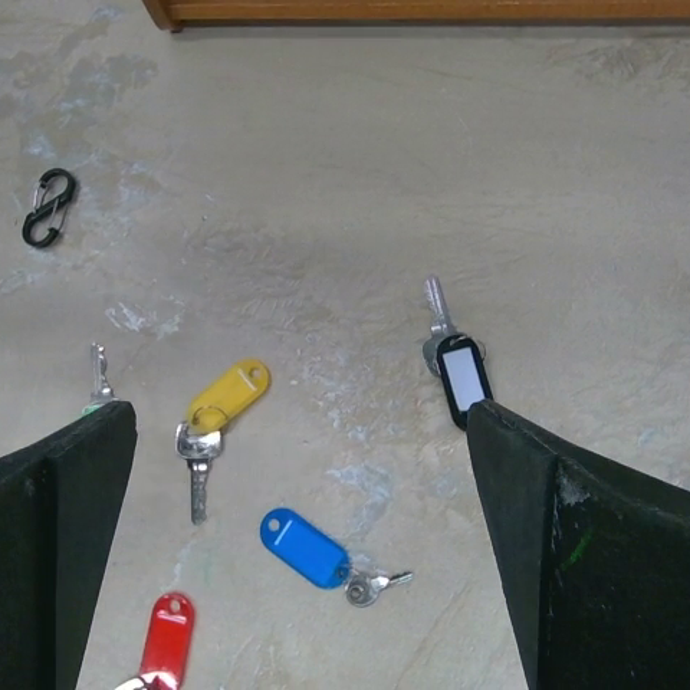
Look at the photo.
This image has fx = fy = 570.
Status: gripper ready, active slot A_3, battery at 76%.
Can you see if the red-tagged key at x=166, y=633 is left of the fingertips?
yes
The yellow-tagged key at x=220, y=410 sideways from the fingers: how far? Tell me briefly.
Close to 1.6 inches to the left.
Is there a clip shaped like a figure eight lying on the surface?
Yes, there is one on the left side.
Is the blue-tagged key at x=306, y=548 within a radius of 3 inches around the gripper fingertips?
no
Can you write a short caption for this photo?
Several keys with colourful tags lie scattered on a worn grey surface between two gripper fingers.
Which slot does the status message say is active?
The active slot is A_3.
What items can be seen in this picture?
Tagged keys, a black carabiner, dark gripper fingers, a wooden edge
